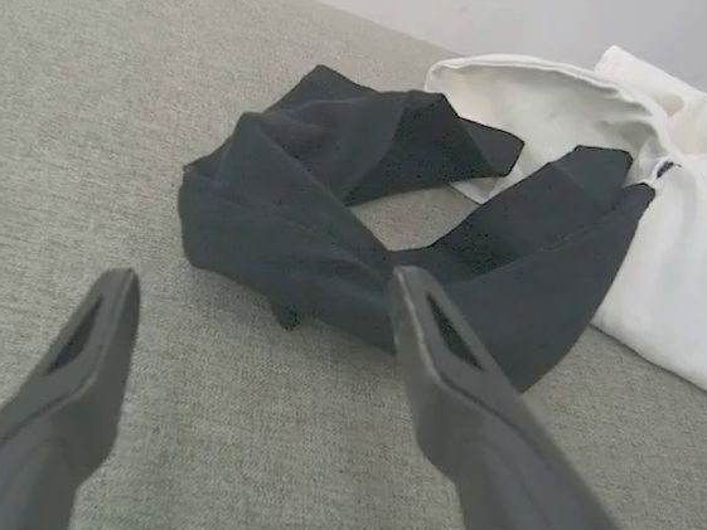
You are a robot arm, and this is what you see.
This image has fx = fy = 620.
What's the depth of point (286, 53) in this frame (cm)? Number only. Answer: 31.4
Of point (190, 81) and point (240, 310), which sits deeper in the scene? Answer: point (190, 81)
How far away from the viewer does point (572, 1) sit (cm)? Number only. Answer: 62.0
